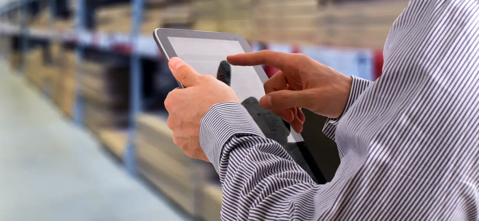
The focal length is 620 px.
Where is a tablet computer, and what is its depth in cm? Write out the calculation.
Location: (239, 80)
Endpoints: (157, 28), (325, 179)
Span in the image = √((325 − 157)² + (179 − 28)²) = 226 px
True span ≈ 28.7 cm
Depth = focal length × true span ÷ span in the image = 620 × 28.7 ÷ 226 = 78.7 cm
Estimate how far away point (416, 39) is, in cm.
54.5
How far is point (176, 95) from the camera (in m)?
0.718
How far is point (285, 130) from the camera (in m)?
0.794
